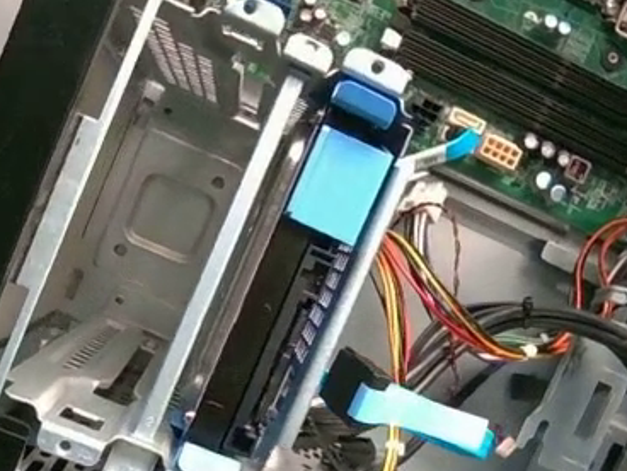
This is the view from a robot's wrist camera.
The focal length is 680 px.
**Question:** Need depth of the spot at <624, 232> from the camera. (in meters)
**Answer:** 0.322 m, roughly.

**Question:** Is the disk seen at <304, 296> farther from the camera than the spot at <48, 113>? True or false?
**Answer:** True

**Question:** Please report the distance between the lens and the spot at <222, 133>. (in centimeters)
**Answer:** Approximately 33.2 cm.

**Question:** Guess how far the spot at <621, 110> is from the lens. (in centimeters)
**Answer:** I'd say 33.4 cm.

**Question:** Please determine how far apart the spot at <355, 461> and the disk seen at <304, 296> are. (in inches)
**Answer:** They're about 4.9 in apart.

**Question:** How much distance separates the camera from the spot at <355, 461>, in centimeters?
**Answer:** Around 28.2 cm.

